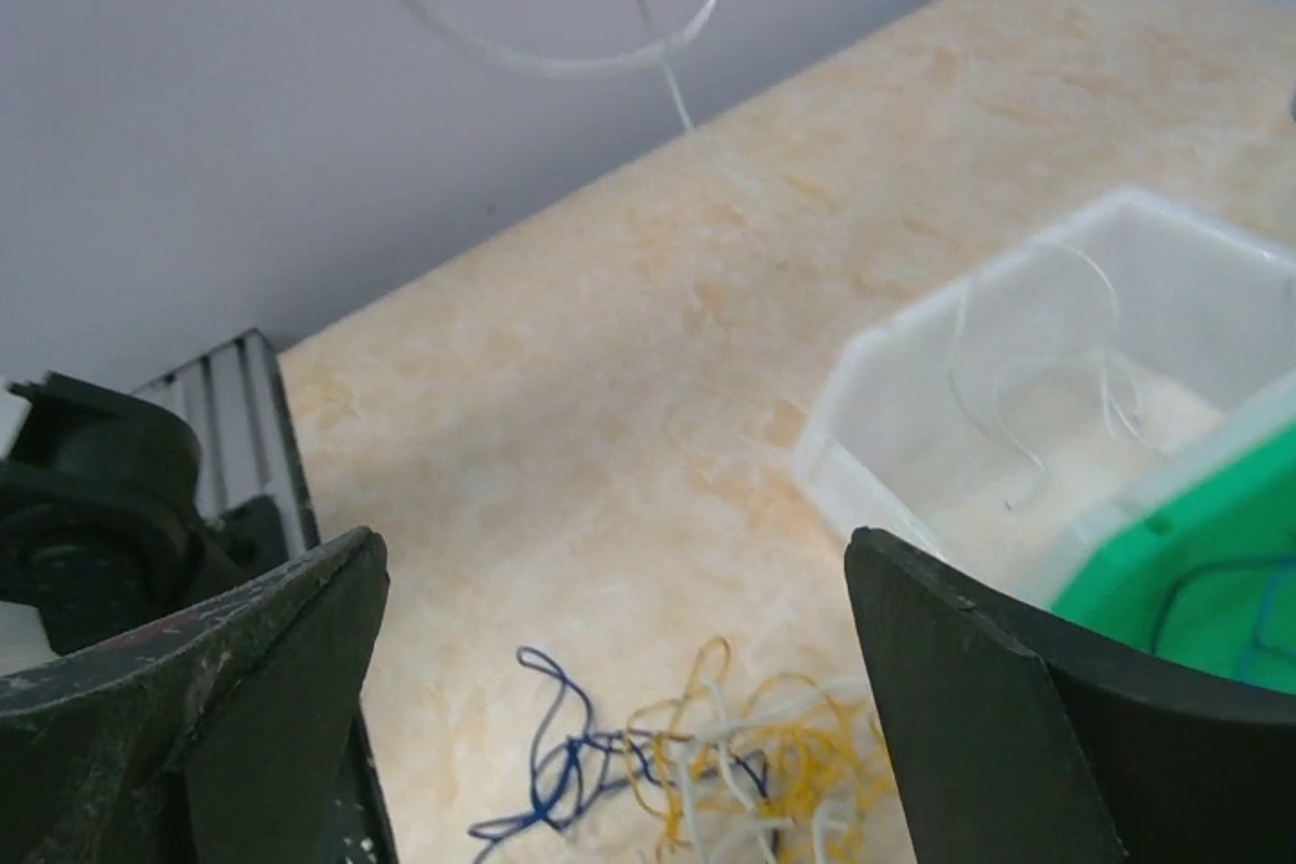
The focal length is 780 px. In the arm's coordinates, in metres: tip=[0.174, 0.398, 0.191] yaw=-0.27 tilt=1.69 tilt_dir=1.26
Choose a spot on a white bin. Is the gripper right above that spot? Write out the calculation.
White bin: pixel (1253, 324)
Going straight down, the gripper lands at: (762, 859)
Error right in the image ≈ 0.213 m
Error up in the image ≈ 0.141 m
Image right, in the arm's axes = (cos(yaw), sin(yaw)) = (cos(-0.27), sin(-0.27)) = (0.964, -0.267)
Image up, in the arm's axes = (-sin(yaw), cos(yaw)) = (0.267, 0.964)
Move = error right × image right + error up × image up = 0.213 × (0.964, -0.267) + 0.141 × (0.267, 0.964) = (0.243, 0.079) m
Goal = tip + move = (0.174, 0.398) + (0.243, 0.079) = (0.417, 0.477) m
Distance to move = √(0.243² + 0.079²) = 0.256 m
Lined up (within 0.02 m)? 0.256 ≥ 0.02, so no
